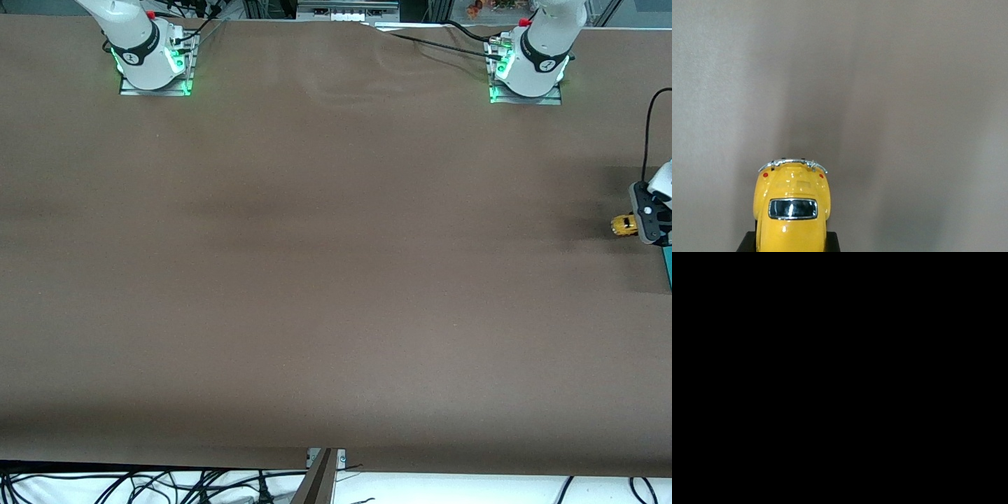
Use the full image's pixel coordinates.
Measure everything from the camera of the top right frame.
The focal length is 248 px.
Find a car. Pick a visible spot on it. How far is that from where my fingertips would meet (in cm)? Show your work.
Where the fingertips would meet: at (790, 245), depth ~ 16.4 cm
Car: at (792, 213), depth ~ 13.2 cm
Forward = object depth - fingertip depth = 13.2 - 16.4 = -3.2 cm
Right of the fingertips ~ 0.3 cm
Down from the fingertips ~ -3.0 cm
Total distance = sqrt(forward**2 + right**2 + down**2) = sqrt((-3.2)**2 + 0.3**2 + (-3.0)**2) = 4.4 cm
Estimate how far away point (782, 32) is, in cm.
21.8
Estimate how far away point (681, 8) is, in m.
0.201
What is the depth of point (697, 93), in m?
0.216
